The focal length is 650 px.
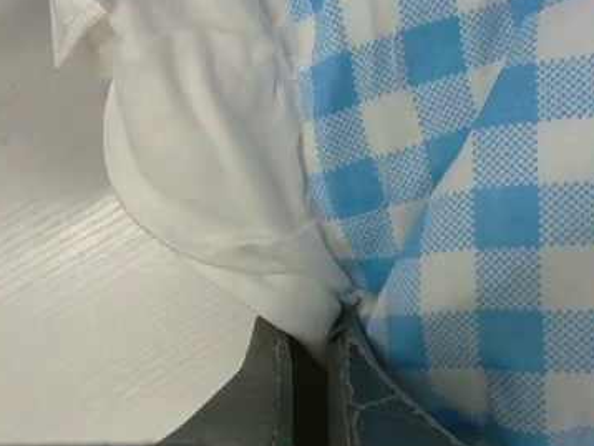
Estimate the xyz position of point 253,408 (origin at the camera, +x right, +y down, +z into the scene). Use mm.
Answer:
(-6, 26, 90)

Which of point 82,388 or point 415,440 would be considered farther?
point 82,388

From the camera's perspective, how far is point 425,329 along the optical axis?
109 millimetres

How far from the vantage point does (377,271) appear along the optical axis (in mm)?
118

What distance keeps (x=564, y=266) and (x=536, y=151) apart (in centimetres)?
1.9

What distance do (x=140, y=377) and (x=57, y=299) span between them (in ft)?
0.181

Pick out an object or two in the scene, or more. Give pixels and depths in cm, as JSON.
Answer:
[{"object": "frill", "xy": [193, 136], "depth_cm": 11.8}]

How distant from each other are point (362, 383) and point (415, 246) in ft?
0.086

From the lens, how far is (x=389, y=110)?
115 millimetres

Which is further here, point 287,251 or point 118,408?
point 118,408

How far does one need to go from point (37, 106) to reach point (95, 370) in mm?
130

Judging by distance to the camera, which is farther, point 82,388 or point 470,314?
point 82,388

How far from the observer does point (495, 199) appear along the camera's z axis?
0.342ft

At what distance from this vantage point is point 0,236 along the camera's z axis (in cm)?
31.9

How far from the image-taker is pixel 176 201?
4.72 inches

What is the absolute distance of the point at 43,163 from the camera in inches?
12.54

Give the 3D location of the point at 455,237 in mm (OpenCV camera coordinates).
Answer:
(26, 3, 107)

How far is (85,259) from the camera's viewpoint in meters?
0.316
